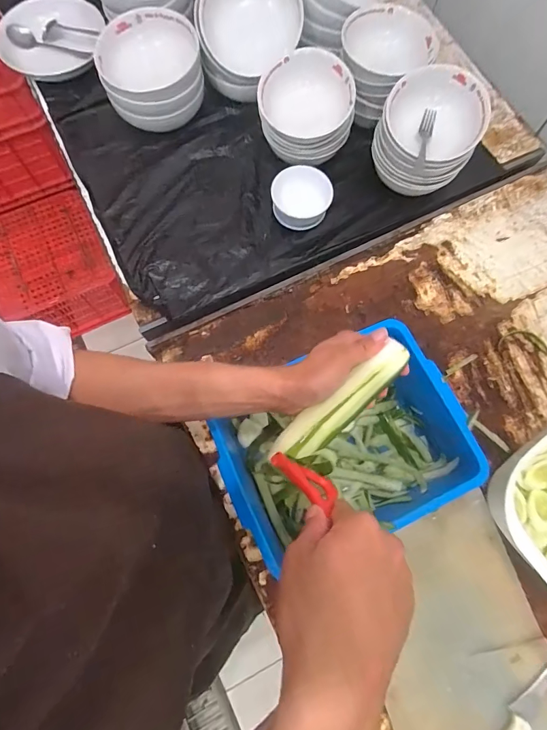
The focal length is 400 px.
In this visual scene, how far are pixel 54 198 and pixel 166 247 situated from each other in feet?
3.409

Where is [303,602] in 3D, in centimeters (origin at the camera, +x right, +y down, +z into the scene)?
(1.7, 13.3, 22.3)

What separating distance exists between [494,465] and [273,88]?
2.238 feet

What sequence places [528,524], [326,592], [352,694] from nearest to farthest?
[352,694]
[326,592]
[528,524]

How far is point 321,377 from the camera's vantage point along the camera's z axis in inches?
14.54

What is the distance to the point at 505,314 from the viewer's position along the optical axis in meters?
0.656

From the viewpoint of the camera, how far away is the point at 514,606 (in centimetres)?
53.0

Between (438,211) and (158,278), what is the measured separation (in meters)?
0.509

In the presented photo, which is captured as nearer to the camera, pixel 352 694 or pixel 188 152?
pixel 352 694

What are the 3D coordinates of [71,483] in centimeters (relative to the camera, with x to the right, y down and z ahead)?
(-12.1, 7.1, 23.9)

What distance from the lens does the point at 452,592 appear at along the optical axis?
0.537 m

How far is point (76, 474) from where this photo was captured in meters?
0.246

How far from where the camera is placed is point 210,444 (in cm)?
60.0

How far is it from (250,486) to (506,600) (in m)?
0.373

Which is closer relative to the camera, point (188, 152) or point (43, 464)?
point (43, 464)

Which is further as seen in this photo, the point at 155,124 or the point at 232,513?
the point at 155,124

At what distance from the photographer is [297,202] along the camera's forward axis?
25.27 inches

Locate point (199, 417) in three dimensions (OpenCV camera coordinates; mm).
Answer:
(-76, 54, 405)

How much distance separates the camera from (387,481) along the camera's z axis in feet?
1.845

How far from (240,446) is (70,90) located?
2.452 ft

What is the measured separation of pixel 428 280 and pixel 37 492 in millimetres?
639

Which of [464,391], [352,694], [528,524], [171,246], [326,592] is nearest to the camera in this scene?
[352,694]

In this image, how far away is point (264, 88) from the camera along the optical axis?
647mm
